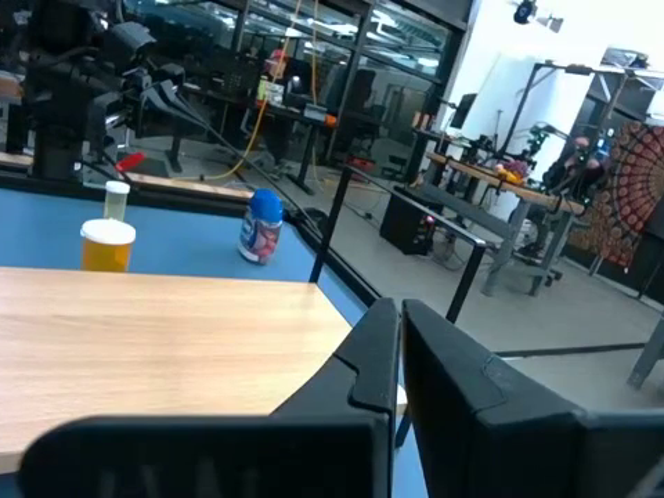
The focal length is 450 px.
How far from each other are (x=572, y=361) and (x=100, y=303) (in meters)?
2.501

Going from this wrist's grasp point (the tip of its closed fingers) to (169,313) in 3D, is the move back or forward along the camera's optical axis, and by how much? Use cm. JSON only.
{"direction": "forward", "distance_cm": 21.8}

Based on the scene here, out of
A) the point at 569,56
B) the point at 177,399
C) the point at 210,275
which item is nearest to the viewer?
the point at 177,399

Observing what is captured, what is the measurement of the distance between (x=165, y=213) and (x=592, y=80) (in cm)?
379.4

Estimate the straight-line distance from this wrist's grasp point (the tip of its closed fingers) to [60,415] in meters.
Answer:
0.203

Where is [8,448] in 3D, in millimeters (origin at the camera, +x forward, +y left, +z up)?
(206, 140, -87)

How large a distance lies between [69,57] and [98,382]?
0.410 m

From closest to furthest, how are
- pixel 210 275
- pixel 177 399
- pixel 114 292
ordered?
pixel 177 399, pixel 114 292, pixel 210 275

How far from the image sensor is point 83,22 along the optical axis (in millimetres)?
497

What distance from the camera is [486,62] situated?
134.83 inches

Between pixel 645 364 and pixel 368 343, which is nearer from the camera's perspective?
pixel 368 343

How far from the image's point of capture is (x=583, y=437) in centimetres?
3.6

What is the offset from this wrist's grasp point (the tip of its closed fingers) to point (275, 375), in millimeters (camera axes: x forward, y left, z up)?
(191, 55, -65)

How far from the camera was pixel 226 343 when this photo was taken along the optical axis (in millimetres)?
315

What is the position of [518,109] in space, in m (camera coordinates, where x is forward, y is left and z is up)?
(3.507, -1.512, 1.129)

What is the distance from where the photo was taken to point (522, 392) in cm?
6.2

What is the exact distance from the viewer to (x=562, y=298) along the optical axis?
306.5 centimetres

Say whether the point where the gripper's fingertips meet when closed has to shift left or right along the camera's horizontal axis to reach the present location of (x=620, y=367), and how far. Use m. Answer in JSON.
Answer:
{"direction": "right", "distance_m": 1.605}

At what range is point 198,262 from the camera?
49.8cm

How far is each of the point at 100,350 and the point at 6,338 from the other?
0.047 m

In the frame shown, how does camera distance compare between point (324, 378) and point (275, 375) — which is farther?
point (275, 375)

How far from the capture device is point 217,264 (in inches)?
19.84

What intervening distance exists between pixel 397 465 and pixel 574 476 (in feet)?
0.998

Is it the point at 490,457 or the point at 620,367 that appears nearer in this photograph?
the point at 490,457

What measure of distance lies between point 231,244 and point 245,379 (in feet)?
0.979

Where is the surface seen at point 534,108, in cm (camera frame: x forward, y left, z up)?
(348.5, -164.2, 113.7)

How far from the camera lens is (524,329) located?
2402mm
